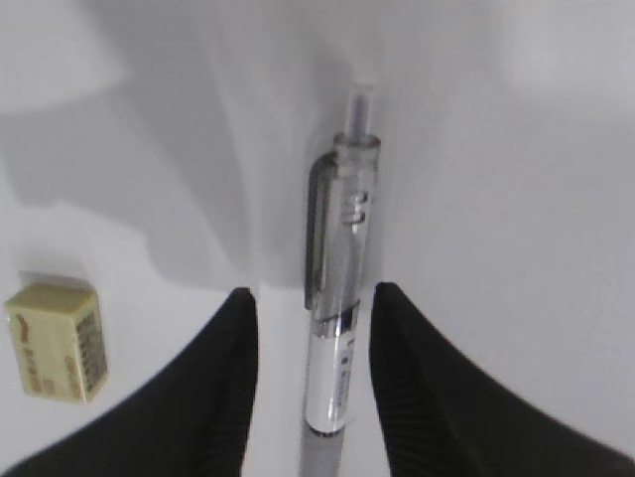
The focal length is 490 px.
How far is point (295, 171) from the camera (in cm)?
11.7
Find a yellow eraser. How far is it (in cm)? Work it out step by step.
Location: (55, 341)
Edge pixels: (49, 284), (64, 399)
Apparent size = √((64 − 49)² + (399 − 284)²) = 116 px
Real size ≈ 3.4 cm
Distance = focal length × real size / apparent size = 490 × 3.4 / 116 = 14.4 cm
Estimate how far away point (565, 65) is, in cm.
10.0
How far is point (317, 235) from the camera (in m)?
0.116
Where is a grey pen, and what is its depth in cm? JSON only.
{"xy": [334, 328], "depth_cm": 12.6}
